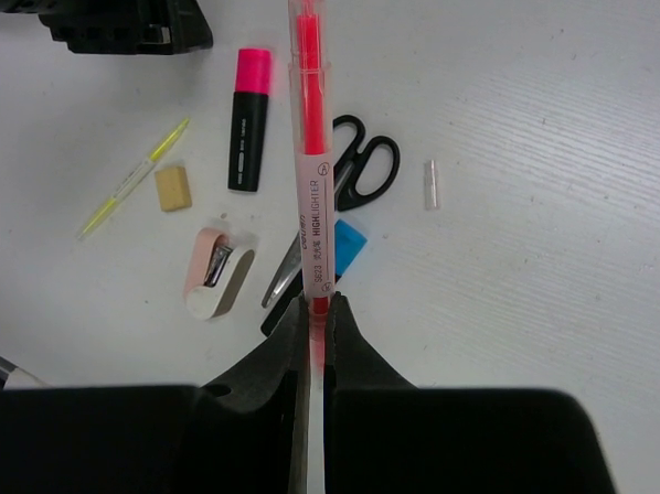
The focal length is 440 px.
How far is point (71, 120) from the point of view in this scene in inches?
15.04

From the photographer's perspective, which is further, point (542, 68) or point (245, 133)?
point (245, 133)

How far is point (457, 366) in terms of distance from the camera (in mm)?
303

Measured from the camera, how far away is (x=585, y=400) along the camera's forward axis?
0.282 metres

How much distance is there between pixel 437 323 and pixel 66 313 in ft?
1.055

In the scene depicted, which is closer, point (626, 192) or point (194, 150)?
point (626, 192)

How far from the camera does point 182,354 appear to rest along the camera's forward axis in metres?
0.360

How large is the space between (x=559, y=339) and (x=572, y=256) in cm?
5.6

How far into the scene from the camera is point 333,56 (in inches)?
12.61

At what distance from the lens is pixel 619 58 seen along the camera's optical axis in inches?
10.74

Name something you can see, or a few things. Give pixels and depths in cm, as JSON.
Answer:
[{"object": "pink-capped highlighter", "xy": [248, 120], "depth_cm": 32.3}, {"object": "pink pen", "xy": [310, 148], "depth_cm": 11.2}, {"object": "scissors", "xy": [359, 168], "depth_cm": 31.1}, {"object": "tan eraser", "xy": [173, 189], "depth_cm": 34.5}, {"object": "yellow stick", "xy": [135, 176], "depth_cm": 36.6}]

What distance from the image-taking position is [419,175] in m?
0.307

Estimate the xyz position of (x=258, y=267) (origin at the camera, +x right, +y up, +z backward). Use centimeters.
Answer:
(-5.5, -1.6, -34.0)

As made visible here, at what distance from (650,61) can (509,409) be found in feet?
1.080

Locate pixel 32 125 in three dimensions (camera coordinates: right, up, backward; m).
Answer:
(-0.267, 0.110, -0.393)

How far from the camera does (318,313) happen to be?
12.8cm

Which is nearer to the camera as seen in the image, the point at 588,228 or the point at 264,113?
the point at 588,228

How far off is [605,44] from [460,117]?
0.099 m
